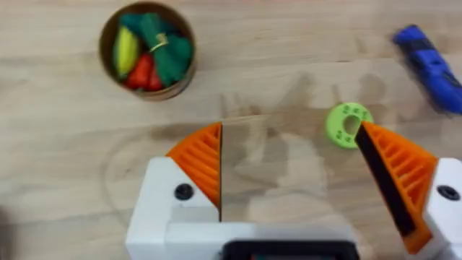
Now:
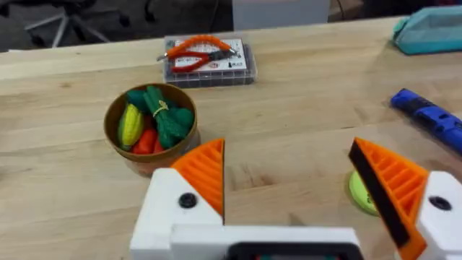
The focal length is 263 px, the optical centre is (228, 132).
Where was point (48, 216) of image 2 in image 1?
[58, 193]
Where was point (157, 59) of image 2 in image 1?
hidden
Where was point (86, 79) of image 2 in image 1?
hidden
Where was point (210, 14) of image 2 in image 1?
out of view
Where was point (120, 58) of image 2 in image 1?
hidden
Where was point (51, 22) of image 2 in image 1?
out of view
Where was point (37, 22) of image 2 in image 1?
out of view
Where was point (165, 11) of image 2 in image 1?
out of view
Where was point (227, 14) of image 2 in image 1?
out of view
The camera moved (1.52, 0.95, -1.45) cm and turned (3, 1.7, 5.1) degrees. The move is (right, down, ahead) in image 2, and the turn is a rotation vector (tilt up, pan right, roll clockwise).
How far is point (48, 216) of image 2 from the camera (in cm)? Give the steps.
Match in image 1: (58, 193)
Lens distortion: small
With the camera's turn undone = (58, 193) rotated by (-3, -1.7, -5.1) degrees = (51, 225)
Parallax in y = 225 - 216 = 9 px, too small to triangulate
Depth by eye ≈ 41.6 cm
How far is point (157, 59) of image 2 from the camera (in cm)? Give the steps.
Match in image 1: hidden, so can't triangulate
Depth by eye ≈ 48.6 cm
